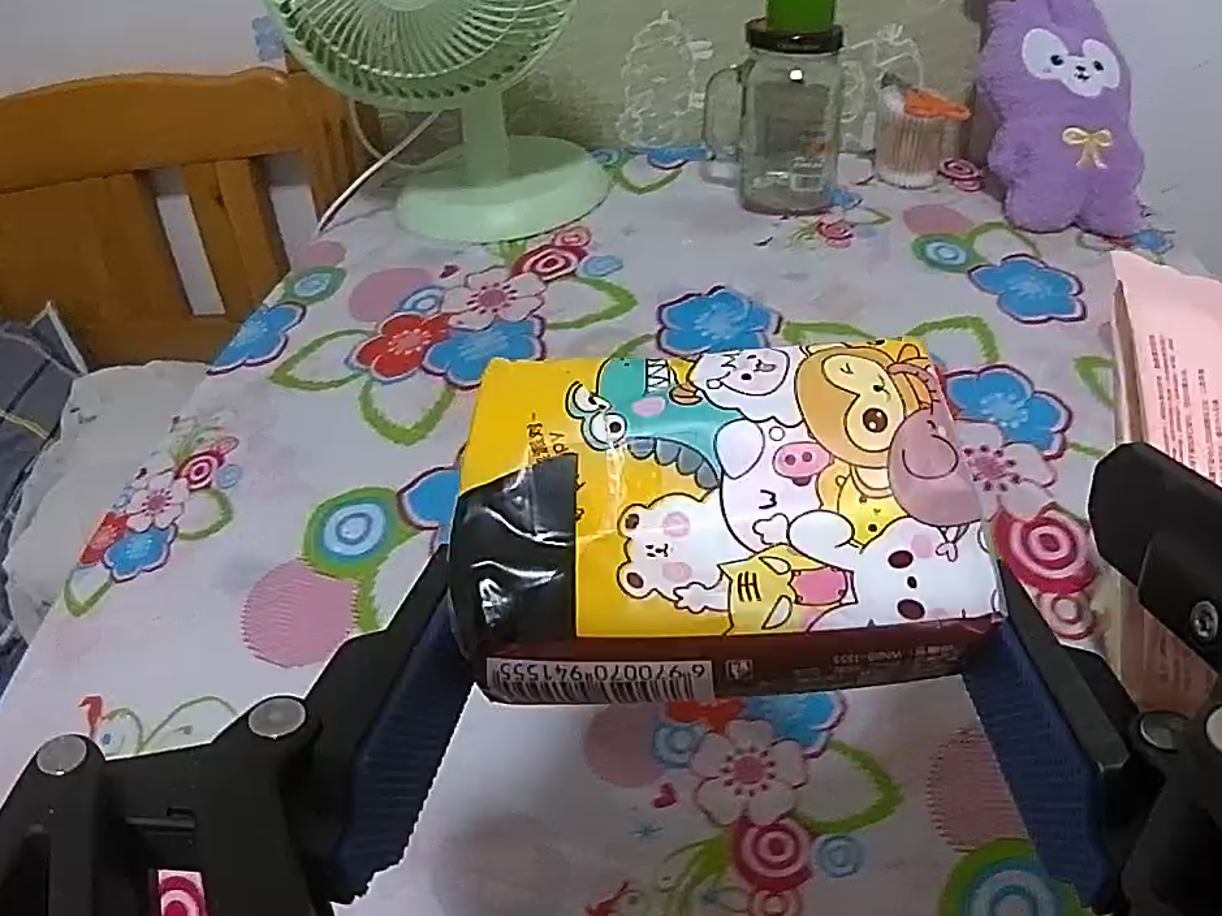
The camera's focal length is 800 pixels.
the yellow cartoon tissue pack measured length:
0.073 meters
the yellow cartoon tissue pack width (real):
0.048 meters
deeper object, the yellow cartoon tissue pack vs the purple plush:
the purple plush
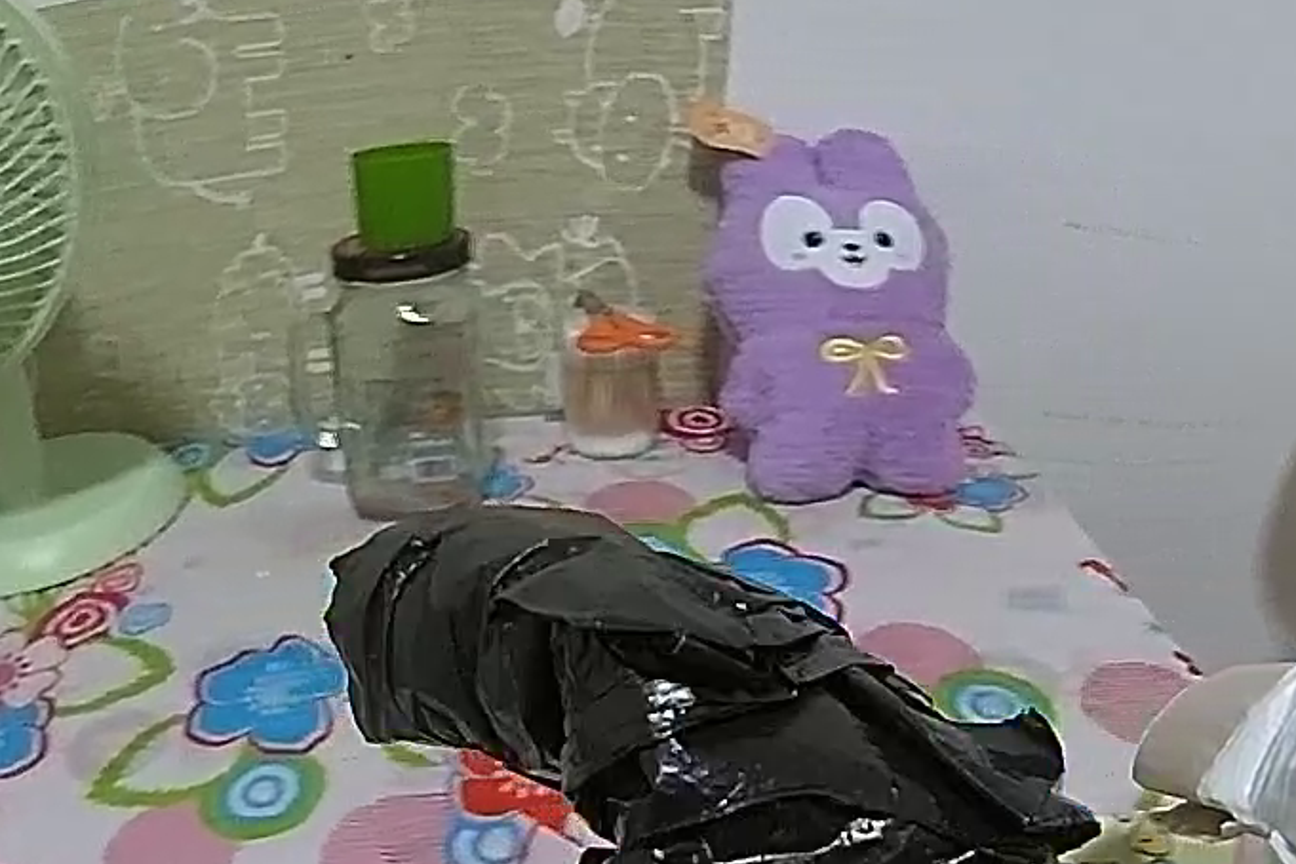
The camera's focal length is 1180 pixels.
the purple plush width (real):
0.118 meters
